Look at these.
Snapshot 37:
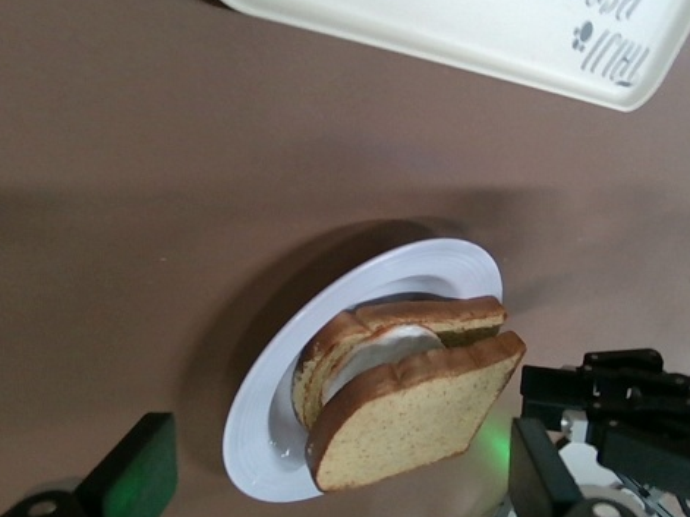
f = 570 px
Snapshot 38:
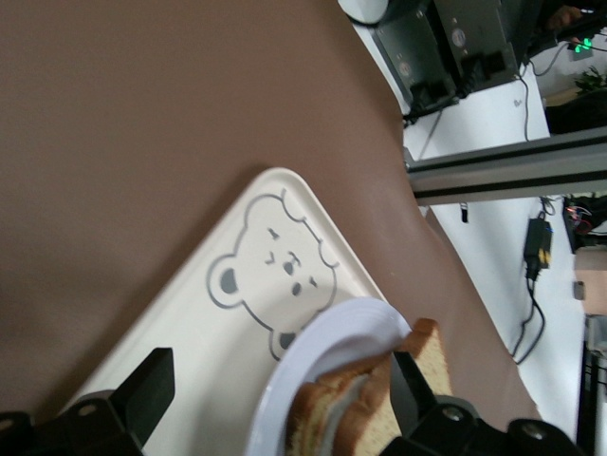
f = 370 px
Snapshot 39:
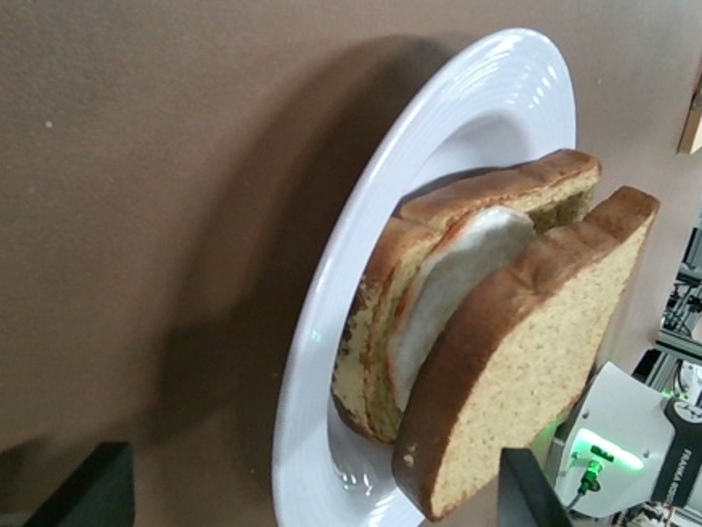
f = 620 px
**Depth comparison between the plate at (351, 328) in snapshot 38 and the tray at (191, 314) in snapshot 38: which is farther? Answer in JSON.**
{"estimate": "plate"}

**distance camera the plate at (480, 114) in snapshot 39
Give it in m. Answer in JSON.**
{"estimate_m": 0.215}

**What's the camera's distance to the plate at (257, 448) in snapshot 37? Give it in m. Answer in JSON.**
{"estimate_m": 0.351}

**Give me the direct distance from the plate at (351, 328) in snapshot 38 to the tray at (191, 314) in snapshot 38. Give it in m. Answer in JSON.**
{"estimate_m": 0.128}

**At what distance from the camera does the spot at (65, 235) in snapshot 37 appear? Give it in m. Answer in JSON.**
{"estimate_m": 0.241}

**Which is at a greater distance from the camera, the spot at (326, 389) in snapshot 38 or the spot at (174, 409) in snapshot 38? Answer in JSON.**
{"estimate": "spot at (326, 389) in snapshot 38"}

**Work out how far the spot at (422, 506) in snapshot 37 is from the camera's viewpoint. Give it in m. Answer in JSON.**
{"estimate_m": 0.651}

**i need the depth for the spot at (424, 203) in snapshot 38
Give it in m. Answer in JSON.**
{"estimate_m": 0.403}

